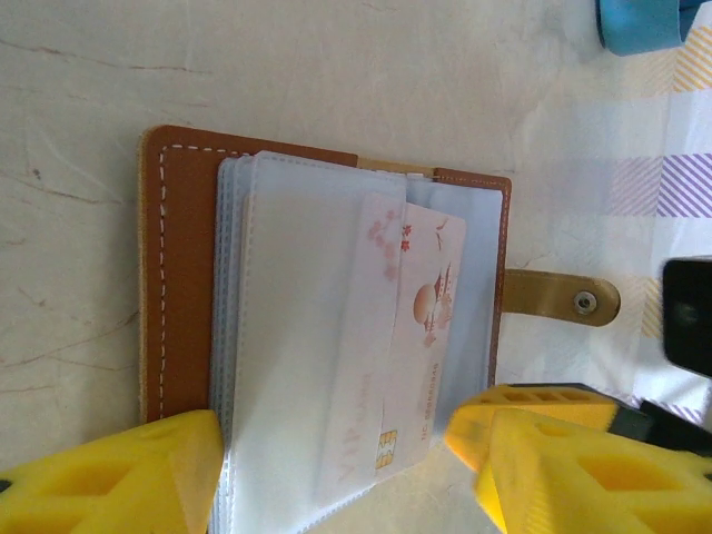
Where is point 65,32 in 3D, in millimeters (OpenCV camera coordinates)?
(-47, -39, 71)

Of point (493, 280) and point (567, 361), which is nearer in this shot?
point (493, 280)

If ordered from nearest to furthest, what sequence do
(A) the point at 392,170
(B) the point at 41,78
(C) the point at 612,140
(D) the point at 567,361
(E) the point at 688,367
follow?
(B) the point at 41,78
(A) the point at 392,170
(E) the point at 688,367
(D) the point at 567,361
(C) the point at 612,140

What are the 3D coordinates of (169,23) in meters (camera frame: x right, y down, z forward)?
(-0.035, -0.047, 0.083)

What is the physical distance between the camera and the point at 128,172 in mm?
80

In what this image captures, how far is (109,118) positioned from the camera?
0.253 ft

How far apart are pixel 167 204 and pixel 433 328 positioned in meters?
0.099

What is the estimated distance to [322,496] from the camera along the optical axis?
115 mm

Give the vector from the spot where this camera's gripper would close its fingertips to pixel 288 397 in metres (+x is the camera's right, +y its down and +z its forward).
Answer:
(-0.015, -0.005, 0.009)

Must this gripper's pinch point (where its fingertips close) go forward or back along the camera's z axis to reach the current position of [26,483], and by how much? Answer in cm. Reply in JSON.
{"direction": "back", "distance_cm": 3.0}

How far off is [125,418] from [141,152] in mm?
51

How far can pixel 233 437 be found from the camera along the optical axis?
92 mm

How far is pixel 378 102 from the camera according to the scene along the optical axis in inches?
5.17

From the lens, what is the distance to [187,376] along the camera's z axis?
0.280 feet

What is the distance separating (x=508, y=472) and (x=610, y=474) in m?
0.018

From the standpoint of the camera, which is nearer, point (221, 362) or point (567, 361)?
point (221, 362)

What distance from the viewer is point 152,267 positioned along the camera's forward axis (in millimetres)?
78

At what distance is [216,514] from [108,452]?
0.113 ft

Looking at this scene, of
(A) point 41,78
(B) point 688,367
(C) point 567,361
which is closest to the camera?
(A) point 41,78

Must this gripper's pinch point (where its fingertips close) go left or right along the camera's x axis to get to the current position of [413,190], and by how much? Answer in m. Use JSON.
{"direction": "right", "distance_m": 0.019}

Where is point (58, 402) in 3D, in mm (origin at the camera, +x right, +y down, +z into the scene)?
(-51, 23, 76)

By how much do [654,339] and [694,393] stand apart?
0.082 meters

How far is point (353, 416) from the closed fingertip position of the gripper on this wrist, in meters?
0.028

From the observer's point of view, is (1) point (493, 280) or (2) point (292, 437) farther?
(1) point (493, 280)

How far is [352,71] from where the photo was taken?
121 millimetres

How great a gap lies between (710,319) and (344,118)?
0.146 meters

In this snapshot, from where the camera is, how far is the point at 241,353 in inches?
3.54
